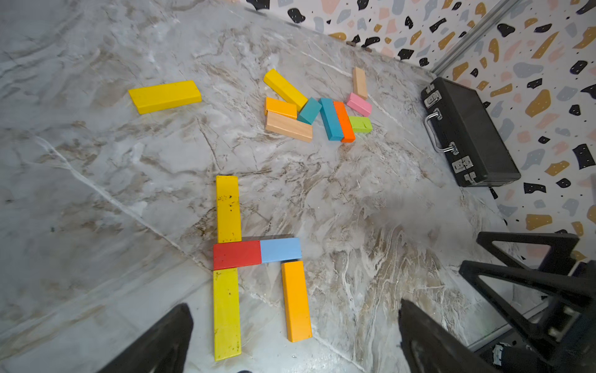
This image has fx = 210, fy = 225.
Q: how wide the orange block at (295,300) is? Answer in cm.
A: about 3.2 cm
